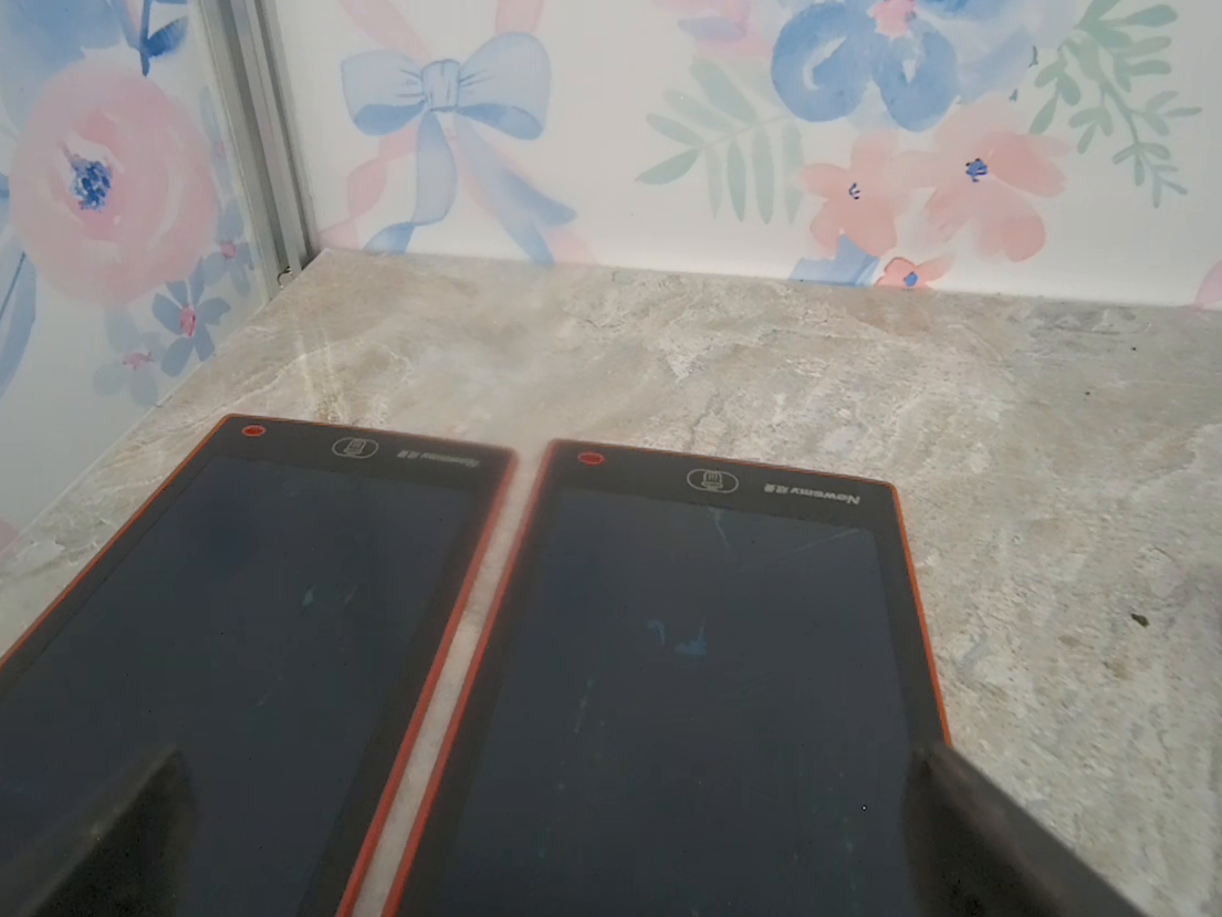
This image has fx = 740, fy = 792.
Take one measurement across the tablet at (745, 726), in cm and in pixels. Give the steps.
True size: about 14.5 cm
Edges: (452, 723), (943, 729)
Size in the image = sqrt((943 - 452)^2 + (729 - 723)^2) = 491 px
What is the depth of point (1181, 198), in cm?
42.5
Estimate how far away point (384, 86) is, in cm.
49.5
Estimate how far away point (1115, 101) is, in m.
0.41
